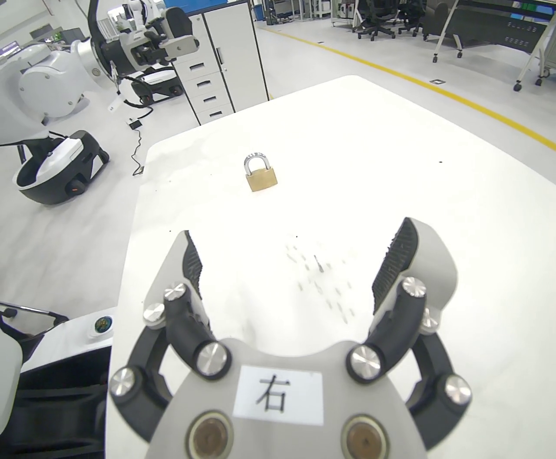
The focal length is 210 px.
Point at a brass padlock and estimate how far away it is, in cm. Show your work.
Location: (261, 179)
Edge pixels: (246, 175), (270, 167)
Apparent size = sqrt((270 - 246)**2 + (175 - 167)**2) = 25 px
True size ~ 3.9 cm
Distance = focal length * true size / apparent size = 210 * 3.9 / 25 = 32.8 cm
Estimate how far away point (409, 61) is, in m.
2.167
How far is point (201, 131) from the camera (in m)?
0.506
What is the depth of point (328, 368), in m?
0.053
